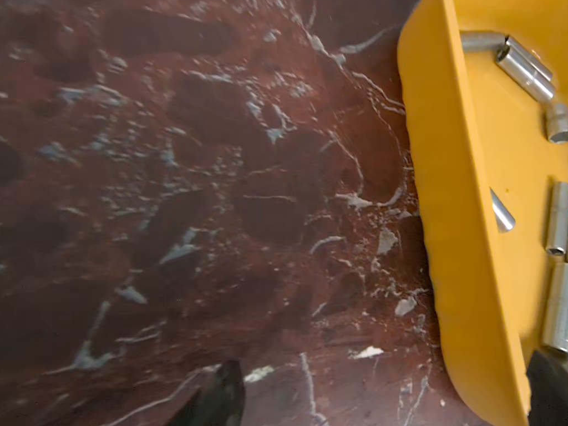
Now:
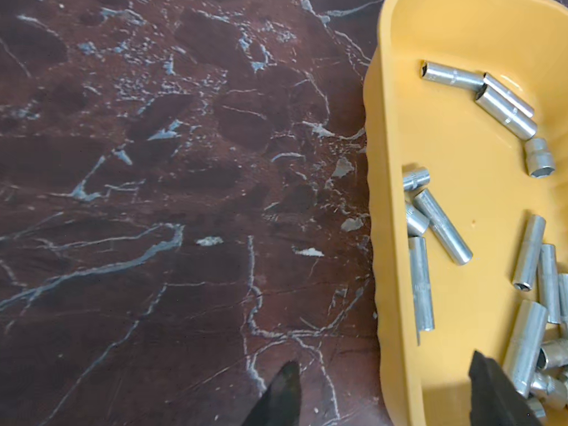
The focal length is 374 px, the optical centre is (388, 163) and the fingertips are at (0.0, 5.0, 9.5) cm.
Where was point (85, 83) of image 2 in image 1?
[60, 203]
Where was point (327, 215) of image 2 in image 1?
[379, 303]
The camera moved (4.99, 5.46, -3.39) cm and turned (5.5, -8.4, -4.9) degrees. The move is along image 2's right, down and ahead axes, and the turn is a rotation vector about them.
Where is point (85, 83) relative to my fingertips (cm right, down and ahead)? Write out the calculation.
Same point in image 1: (60, 203)
Lens distortion: small
Without the rotation = (60, 203) rotated by (-5.5, 8.4, 4.9) degrees = (140, 210)
Shift in y = 210 - 83 = 127 px
Pixels from centre = 210 - 163 = 47 px
Depth = (focal length · move down - pixels from centre · move ahead) / shift = (374 · 5.46 - 47 · (-3.39)) / 127 = (2042.04 - (-159.33)) / 127 = 2201.37 / 127 = 17.3 cm
Right of the camera ≈ -14.1 cm
Down from the camera ≈ -3.5 cm
Offset = (right, down, depth) - fingertips = (-14.1, -3.5, 17.3) - (0.0, 5.0, 9.5) = (-14.1, -8.5, 7.8) cm
Between the fingers? no
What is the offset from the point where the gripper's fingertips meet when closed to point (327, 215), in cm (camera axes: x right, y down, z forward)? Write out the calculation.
Same point in image 1: (379, 303)
Lens distortion: small
Without the rotation = (379, 303) rotated by (-5.5, 8.4, 4.9) degrees = (421, 347)
Shift in y = 347 - 215 = 132 px
Pixels from centre = 347 - 163 = 184 px
Depth = (focal length · move down - pixels from centre · move ahead) / shift = (374 · 5.46 - 184 · (-3.39)) / 132 = (2042.04 - (-623.76)) / 132 = 2665.8 / 132 = 20.2 cm
Right of the camera = (x - centre x) · depth / focal length = (327 - 388) · 20.2 / 374 = -3.3 cm
Down from the camera = (y - centre y) · depth / focal length = (215 - 163) · 20.2 / 374 = 2.8 cm
Offset = (right, down, depth) - fingertips = (-3.3, 2.8, 20.2) - (0.0, 5.0, 9.5) = (-3.3, -2.2, 10.7) cm
Between the fingers? no
